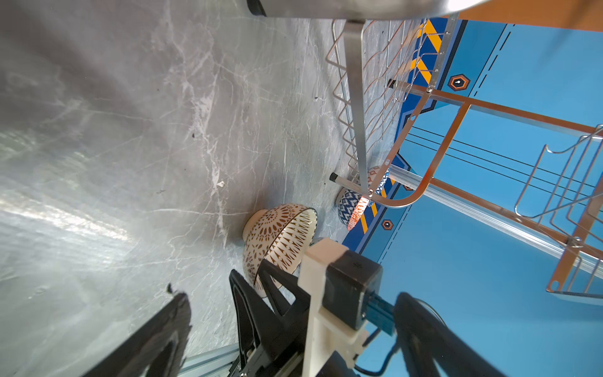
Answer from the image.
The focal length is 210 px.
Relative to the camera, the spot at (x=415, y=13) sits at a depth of 10.2 centimeters.
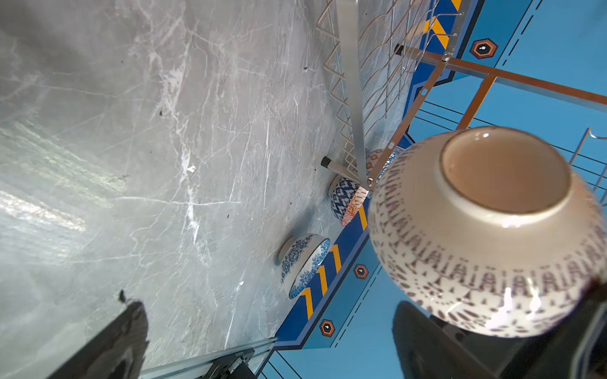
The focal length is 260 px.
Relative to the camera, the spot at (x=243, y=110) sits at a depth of 21.5 centimeters.
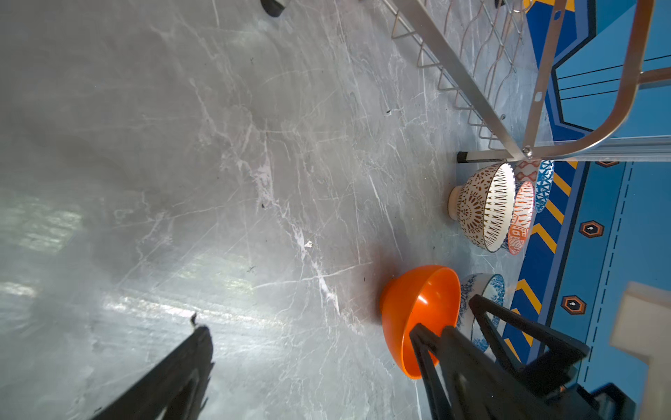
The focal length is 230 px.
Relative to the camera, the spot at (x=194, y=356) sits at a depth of 7.9 centimeters.
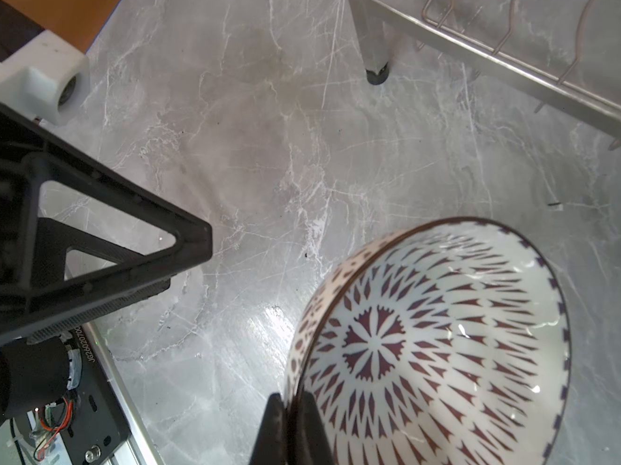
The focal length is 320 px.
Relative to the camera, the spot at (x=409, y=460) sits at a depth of 13.1 centimeters.
